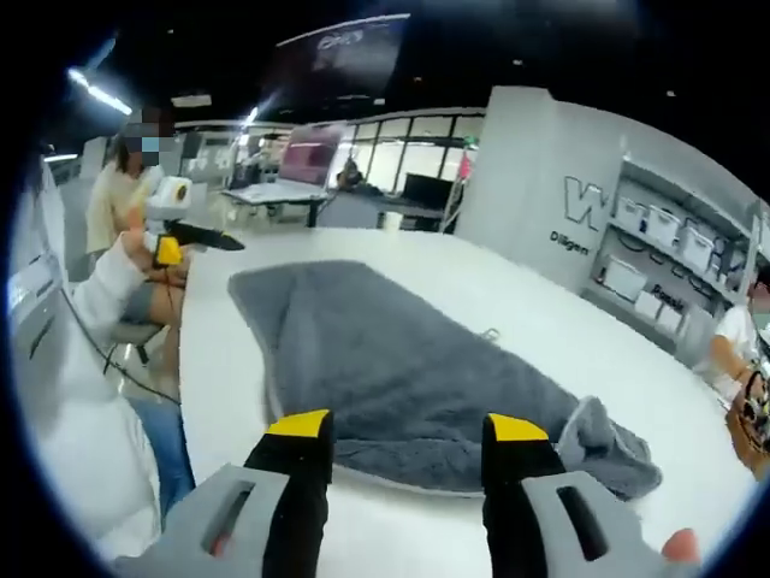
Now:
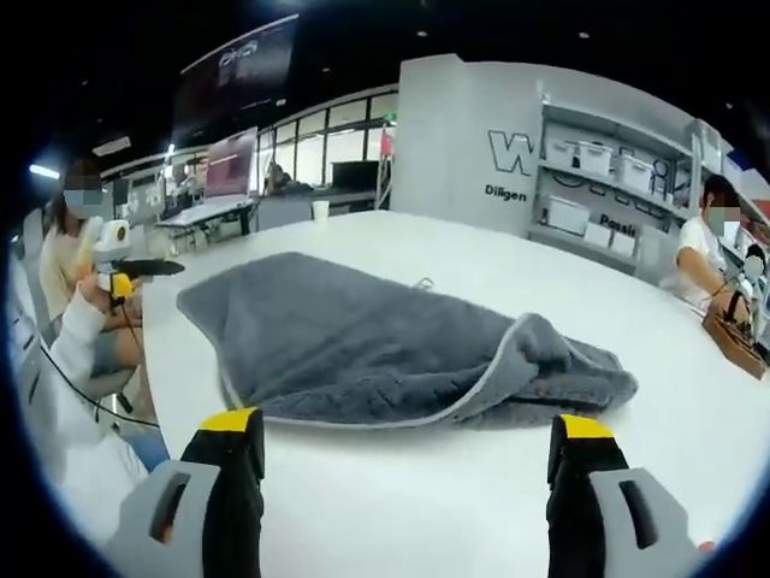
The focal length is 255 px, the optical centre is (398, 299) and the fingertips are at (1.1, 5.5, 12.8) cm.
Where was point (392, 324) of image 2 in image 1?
[463, 376]
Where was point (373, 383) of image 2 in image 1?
[442, 448]
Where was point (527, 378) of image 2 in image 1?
[575, 461]
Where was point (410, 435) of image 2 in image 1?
[468, 505]
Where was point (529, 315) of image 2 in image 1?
[590, 399]
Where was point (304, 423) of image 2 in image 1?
[362, 475]
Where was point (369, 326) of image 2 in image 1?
[441, 374]
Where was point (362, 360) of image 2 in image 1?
[428, 411]
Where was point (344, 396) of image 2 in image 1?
[410, 457]
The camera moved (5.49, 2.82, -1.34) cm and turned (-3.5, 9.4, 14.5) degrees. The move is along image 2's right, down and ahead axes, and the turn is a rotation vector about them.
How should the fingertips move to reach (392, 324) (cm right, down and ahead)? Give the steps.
In image 1: (463, 376)
Lens distortion: too large to triangulate
Estimated depth ~ 33.4 cm
Right of the camera = (x - centre x) * depth / focal length = (392 - 398) * 33.4 / 255 = -0.8 cm
Down from the camera = (y - centre y) * depth / focal length = (324 - 299) * 33.4 / 255 = 3.3 cm
From the fingertips = (right, down, depth) - fingertips = (-0.8, 3.3, 33.4) - (1.1, 5.5, 12.8) = (-1.9, -2.2, 20.6) cm
Between the fingers? no
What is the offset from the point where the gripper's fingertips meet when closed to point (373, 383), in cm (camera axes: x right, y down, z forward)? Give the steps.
In image 1: (442, 448)
Lens distortion: too large to triangulate
Estimated depth ~ 20.4 cm
Right of the camera ~ -2.1 cm
Down from the camera ~ 7.0 cm
From the fingertips = (right, down, depth) - fingertips = (-2.1, 7.0, 20.4) - (1.1, 5.5, 12.8) = (-3.2, 1.5, 7.6) cm
Between the fingers? no
